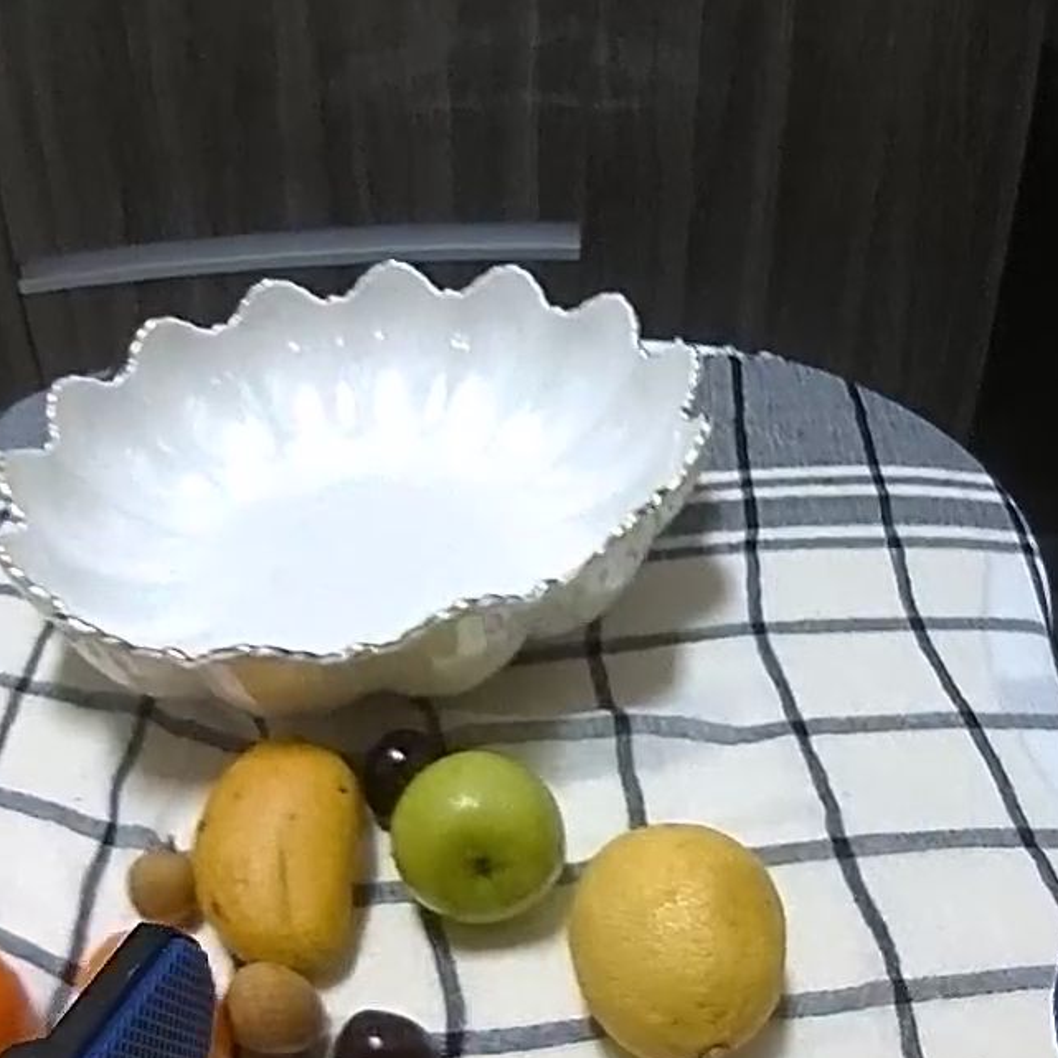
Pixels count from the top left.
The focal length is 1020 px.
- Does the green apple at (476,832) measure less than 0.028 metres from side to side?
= No
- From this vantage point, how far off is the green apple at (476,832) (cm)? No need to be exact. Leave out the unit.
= 26
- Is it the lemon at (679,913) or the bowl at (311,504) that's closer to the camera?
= lemon
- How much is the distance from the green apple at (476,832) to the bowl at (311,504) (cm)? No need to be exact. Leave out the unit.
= 23
